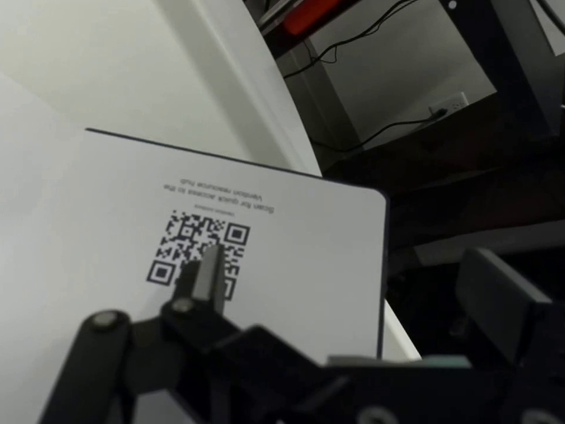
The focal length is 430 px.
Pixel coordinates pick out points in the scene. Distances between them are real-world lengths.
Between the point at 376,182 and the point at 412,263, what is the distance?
2.065ft

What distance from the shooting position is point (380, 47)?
5.110 ft

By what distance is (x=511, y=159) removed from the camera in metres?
1.235

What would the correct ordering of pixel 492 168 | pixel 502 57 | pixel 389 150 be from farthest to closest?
pixel 389 150, pixel 492 168, pixel 502 57

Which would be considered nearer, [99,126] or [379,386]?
[379,386]

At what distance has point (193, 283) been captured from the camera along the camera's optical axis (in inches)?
5.26

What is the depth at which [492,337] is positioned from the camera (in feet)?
0.474

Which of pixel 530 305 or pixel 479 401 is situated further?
pixel 530 305

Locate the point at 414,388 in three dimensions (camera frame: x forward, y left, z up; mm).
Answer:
(92, -27, -37)

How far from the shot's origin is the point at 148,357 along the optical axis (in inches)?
4.24

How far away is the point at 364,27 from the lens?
1.490 meters

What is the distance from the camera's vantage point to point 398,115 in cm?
168.1

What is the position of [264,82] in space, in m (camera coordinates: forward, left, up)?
(0.336, 0.014, 0.101)

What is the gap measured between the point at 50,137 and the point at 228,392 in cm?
14.9

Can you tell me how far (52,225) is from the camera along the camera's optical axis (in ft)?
0.583

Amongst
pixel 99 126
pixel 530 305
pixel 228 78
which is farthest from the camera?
pixel 228 78

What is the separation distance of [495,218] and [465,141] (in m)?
0.239

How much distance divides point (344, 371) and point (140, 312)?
0.103 metres

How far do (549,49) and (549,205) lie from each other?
89.6 centimetres

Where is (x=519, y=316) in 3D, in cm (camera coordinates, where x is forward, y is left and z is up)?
(13.2, -7.0, -3.1)

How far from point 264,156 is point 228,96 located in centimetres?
4.7

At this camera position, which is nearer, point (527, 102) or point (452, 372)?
point (452, 372)

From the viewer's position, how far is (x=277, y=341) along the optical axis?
95mm
